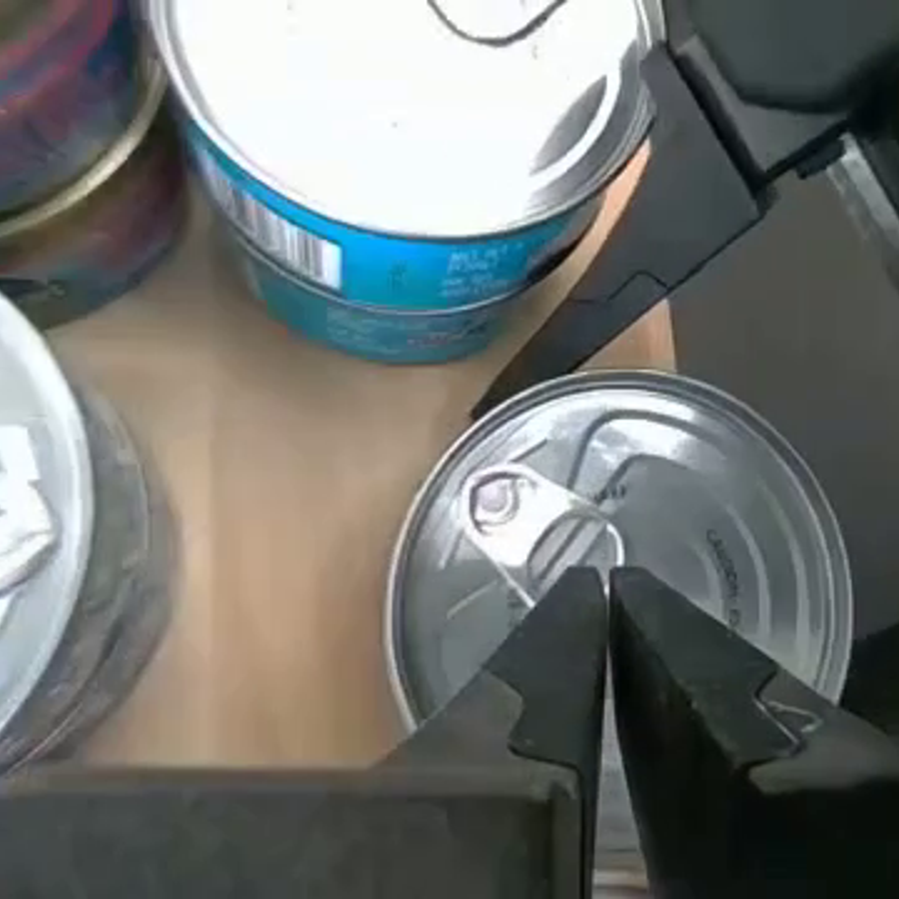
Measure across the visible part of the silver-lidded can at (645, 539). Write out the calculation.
Physical size: about 8.0 cm
Endpoints: (396, 556), (837, 527)
Size in pixels = sqrt((837 - 396)^2 + (556 - 527)^2) = 442 px
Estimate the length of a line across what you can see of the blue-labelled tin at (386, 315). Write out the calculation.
Physical size: about 5.3 cm
Endpoints: (253, 288), (493, 338)
Size in pixels = sqrt((493 - 253)^2 + (338 - 288)^2) = 245 px
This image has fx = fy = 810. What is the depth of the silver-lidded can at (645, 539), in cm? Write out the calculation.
Distance = focal length * physical size / size in pixels = 810 * 8.0 / 442 = 14.7 cm
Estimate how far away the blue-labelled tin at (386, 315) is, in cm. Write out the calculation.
Distance = focal length * physical size / size in pixels = 810 * 5.3 / 245 = 17.5 cm
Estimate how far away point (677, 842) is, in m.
0.075
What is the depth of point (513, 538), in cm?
14.1
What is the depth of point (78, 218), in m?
0.142
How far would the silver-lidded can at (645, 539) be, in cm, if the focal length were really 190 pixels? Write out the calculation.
Distance = focal length * physical size / size in pixels = 190 * 8.0 / 442 = 3.4 cm
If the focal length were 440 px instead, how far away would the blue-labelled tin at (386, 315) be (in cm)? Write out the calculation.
Distance = focal length * physical size / size in pixels = 440 * 5.3 / 245 = 9.5 cm
